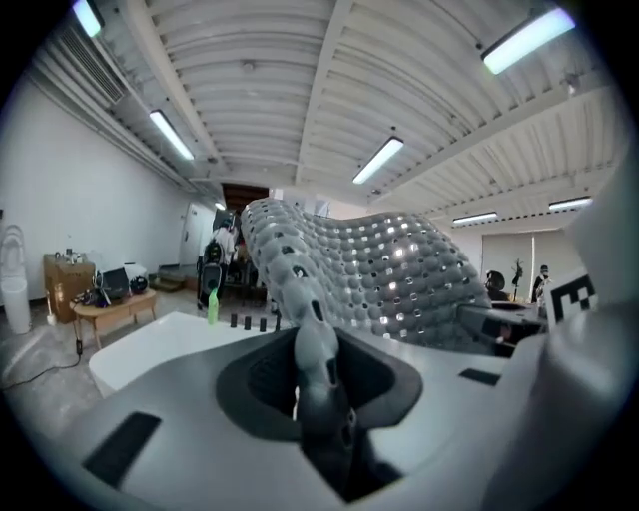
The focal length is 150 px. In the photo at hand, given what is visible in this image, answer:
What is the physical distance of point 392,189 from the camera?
8.842 feet

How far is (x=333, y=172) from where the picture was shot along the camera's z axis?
2.662 metres

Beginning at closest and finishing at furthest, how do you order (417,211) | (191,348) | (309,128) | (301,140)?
1. (191,348)
2. (309,128)
3. (301,140)
4. (417,211)

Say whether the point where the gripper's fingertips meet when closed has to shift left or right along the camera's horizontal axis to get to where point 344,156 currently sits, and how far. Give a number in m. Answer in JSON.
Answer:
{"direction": "right", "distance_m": 0.445}

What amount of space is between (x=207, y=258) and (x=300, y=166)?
7.346 ft

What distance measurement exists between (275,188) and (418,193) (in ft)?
10.836

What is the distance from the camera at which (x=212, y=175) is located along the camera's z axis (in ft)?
9.276

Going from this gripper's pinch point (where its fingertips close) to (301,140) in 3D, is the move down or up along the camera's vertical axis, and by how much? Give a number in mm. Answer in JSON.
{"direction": "up", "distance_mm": 1838}

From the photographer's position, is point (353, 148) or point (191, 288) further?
point (191, 288)

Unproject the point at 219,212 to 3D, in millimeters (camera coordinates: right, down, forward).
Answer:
(-2300, -1022, 3072)

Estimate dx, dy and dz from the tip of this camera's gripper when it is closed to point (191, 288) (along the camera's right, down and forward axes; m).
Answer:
(-2.872, 0.698, 2.665)

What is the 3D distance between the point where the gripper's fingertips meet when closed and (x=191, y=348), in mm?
874

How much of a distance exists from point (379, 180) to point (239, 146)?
274.9cm

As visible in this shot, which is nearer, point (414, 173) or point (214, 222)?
point (414, 173)

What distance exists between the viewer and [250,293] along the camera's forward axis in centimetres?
308.4

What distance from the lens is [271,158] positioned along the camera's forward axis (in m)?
2.190

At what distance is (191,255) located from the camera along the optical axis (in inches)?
158.77

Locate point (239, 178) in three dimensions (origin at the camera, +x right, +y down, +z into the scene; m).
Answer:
(-1.767, -1.748, 2.937)

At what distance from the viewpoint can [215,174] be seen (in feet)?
9.292

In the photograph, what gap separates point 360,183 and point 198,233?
5050 mm

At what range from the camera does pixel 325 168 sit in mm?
2593

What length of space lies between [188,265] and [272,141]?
14.702 ft

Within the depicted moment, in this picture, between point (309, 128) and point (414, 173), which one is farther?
point (414, 173)

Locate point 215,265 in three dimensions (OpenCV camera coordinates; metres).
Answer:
(-1.679, 0.167, 2.182)

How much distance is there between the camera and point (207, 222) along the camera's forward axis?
4.490m

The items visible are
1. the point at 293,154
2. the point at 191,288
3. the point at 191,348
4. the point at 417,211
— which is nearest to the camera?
the point at 191,348

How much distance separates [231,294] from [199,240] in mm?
2962
